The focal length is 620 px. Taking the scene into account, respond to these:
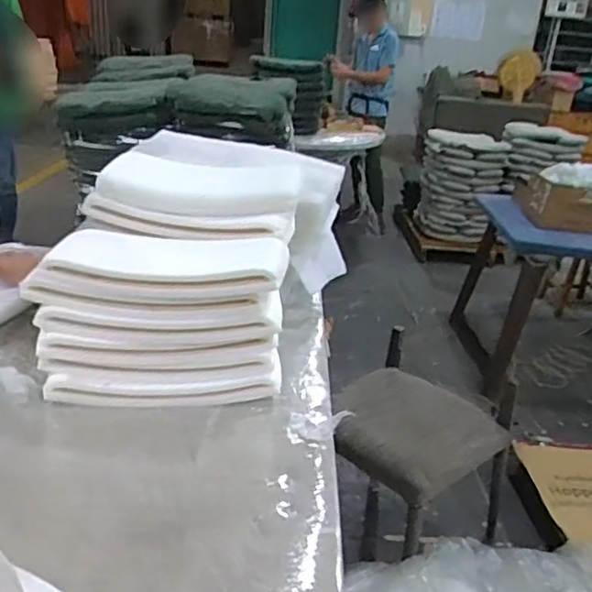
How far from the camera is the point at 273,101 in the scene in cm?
226.8

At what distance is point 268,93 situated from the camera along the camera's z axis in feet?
7.432

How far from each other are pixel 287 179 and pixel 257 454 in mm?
590

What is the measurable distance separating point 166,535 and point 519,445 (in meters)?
1.631

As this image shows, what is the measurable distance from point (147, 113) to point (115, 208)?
1.109 m

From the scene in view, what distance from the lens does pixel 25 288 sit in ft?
3.801

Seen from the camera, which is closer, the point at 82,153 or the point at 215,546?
the point at 215,546

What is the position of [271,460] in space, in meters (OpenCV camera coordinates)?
(-0.043, 0.293, 1.108)

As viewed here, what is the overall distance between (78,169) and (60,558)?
195.7 centimetres

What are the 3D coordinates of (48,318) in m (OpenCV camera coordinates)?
(-0.465, 0.042, 1.167)

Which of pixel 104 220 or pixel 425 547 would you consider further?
pixel 425 547

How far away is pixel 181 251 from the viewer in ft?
4.513

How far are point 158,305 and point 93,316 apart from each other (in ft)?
0.407

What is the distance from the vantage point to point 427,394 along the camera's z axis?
1796 millimetres

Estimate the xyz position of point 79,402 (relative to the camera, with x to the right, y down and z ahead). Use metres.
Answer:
(-0.418, 0.206, 1.201)

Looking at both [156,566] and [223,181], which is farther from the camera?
[223,181]

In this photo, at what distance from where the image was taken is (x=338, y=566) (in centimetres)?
93.2

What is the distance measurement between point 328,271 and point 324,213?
185mm

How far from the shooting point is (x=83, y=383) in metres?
1.195

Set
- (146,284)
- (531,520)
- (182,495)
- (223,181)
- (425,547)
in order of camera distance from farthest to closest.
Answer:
1. (531,520)
2. (425,547)
3. (223,181)
4. (146,284)
5. (182,495)

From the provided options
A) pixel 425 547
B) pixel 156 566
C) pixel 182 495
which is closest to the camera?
pixel 156 566

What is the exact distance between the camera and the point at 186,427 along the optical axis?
1166 millimetres

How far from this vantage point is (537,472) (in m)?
2.091
